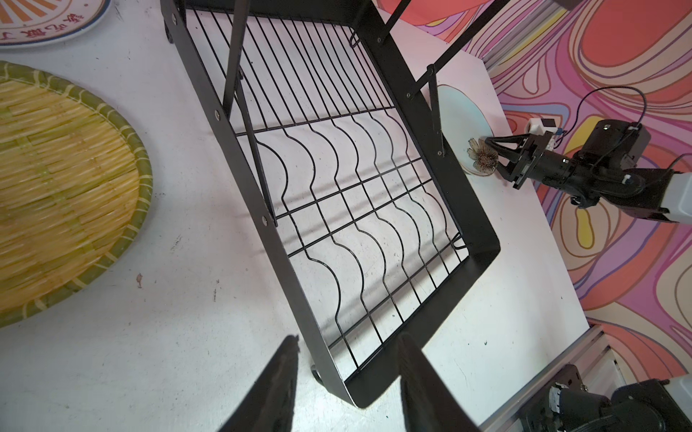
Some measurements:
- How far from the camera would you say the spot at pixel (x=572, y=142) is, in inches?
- Somewhere near 23.8 in.
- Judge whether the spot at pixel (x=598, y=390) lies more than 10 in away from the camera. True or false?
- True
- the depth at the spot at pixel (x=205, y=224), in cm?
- 22.9 cm or so.
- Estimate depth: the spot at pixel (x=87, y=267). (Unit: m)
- The depth is 0.167 m.
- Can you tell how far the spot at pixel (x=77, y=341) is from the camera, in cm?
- Depth: 16.9 cm.
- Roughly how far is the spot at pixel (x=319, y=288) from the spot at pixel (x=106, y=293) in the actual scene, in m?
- Roughly 0.170 m in a straight line.
